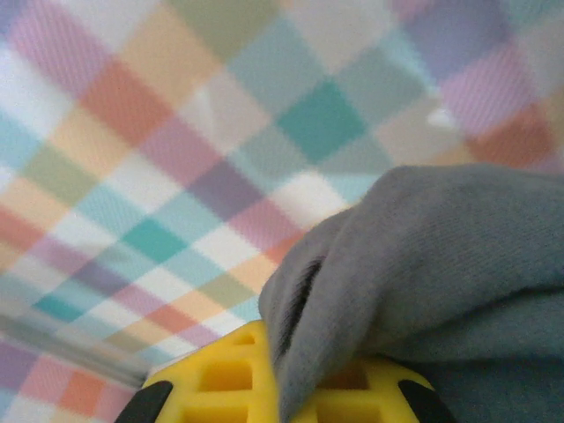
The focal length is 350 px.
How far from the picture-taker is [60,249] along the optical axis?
0.619 m

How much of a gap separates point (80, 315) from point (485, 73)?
0.865 metres

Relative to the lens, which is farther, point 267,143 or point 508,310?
point 267,143

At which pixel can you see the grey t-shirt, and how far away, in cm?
[441,265], 6.6 cm

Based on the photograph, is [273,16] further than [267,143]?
No

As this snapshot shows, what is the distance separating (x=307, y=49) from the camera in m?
0.380

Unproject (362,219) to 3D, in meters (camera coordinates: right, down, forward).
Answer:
(0.019, 0.002, 0.079)

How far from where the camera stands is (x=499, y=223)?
6.7 centimetres

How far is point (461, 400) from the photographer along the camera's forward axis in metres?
0.081

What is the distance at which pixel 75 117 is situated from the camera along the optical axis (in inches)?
17.45

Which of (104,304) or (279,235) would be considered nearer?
(279,235)

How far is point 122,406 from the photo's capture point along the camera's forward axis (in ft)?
2.921

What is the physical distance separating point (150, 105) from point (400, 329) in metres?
0.434

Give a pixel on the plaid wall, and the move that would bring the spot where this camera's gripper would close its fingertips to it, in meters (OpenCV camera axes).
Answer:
(177, 132), offset (-0.133, -0.140, 0.361)

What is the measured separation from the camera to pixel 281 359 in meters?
0.069

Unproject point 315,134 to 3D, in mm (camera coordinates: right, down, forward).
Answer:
(49, -101, 448)

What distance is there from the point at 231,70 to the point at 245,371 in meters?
0.385

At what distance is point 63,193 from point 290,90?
1.261 ft

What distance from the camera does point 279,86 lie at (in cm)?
40.8
